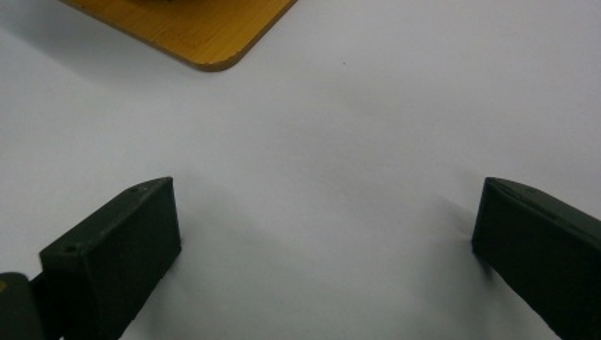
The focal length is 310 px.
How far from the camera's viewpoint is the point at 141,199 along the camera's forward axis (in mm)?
67

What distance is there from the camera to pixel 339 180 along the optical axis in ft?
0.35

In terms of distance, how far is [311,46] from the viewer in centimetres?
13.4

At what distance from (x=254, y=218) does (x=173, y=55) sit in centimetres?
8.0

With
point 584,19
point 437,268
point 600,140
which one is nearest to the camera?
point 437,268

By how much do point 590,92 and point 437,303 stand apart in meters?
0.11

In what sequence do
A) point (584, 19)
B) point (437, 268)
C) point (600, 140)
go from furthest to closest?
point (584, 19), point (600, 140), point (437, 268)

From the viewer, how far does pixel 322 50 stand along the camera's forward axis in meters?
0.13

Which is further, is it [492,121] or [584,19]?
[584,19]

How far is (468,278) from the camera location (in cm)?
9.2

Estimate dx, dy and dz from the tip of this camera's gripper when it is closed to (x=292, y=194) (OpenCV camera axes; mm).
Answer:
(-11, 2, -9)

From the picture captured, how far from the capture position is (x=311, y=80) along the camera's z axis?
0.412 ft

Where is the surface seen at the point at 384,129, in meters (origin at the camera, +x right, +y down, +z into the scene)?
(0.032, -0.015, 0.115)

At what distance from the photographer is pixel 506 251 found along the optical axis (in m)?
0.07

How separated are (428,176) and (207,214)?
0.249 ft

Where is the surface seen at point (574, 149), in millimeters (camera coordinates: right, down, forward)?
(100, -7, 111)

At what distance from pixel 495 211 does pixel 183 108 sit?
10.8 centimetres

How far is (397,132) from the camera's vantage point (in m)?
0.11

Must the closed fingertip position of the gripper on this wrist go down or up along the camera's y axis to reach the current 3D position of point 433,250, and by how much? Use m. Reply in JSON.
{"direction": "down", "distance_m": 0.018}

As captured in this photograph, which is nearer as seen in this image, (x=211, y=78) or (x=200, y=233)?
(x=200, y=233)

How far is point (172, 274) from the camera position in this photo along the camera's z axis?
0.09 metres

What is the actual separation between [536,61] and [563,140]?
40 millimetres

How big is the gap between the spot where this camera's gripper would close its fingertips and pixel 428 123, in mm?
47

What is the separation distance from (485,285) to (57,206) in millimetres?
137

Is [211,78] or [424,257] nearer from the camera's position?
[424,257]

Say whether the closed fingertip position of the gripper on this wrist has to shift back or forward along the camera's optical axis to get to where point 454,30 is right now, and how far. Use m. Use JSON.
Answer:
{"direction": "forward", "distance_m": 0.027}

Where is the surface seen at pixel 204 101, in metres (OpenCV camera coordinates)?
(-0.037, -0.027, 0.120)
